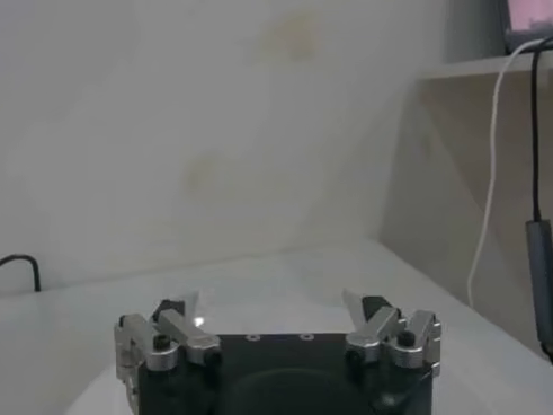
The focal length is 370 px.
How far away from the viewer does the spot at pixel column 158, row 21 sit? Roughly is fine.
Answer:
49 centimeters.
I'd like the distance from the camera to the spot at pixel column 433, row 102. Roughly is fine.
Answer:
62 centimeters.
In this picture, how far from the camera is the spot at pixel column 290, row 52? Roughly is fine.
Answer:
54 centimeters.
